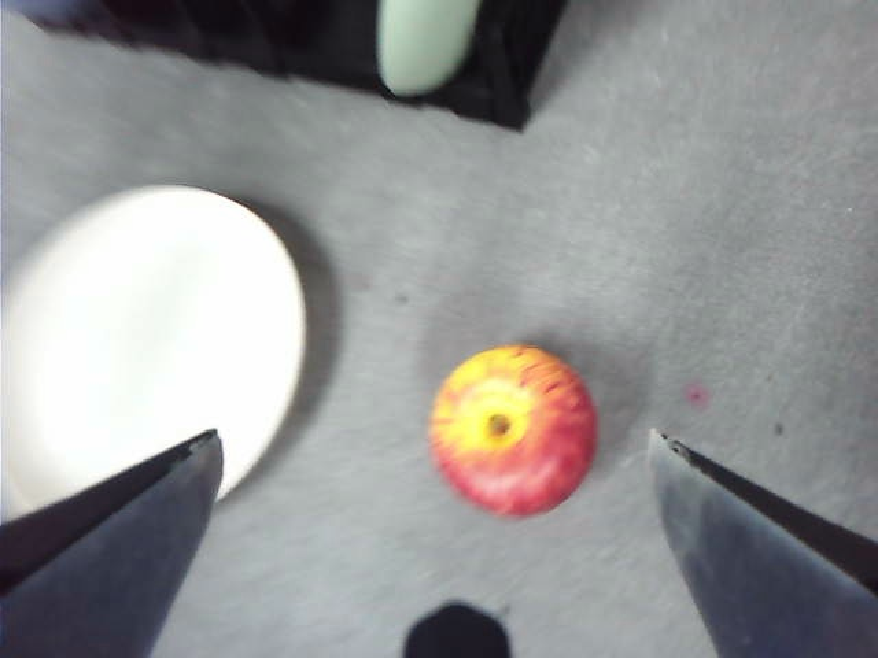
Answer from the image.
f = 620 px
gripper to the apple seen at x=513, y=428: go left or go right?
right

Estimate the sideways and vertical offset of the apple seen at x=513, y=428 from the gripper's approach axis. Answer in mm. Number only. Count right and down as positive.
[26, 58]

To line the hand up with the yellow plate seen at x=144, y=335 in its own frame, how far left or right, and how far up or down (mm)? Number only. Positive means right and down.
[-184, 68]

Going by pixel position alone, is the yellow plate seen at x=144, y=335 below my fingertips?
no

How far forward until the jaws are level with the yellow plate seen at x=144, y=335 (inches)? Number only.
9.2

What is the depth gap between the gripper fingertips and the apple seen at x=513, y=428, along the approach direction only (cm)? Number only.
10.5

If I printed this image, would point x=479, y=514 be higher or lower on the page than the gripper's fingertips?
lower

